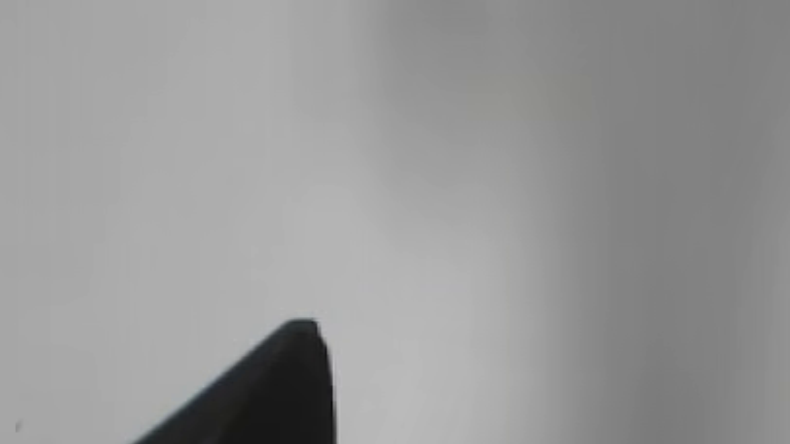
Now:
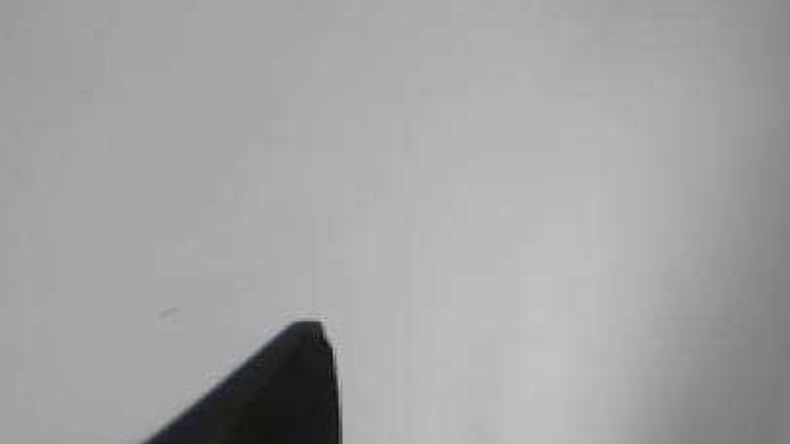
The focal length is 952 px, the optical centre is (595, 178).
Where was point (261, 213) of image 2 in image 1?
out of view
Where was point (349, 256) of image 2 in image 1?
out of view
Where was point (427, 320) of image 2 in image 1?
out of view
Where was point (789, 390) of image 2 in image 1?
out of view
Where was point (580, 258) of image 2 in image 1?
out of view
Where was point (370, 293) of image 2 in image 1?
out of view
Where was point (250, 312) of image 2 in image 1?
out of view
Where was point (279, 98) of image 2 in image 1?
out of view
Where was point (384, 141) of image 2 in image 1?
out of view
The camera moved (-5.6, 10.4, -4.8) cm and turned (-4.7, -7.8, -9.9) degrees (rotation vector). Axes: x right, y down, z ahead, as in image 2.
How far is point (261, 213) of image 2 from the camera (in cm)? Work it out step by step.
In image 1: out of view, so can't triangulate
Depth ≈ 31.4 cm
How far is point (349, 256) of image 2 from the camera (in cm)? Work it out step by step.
In image 1: out of view, so can't triangulate
Depth ≈ 31.4 cm
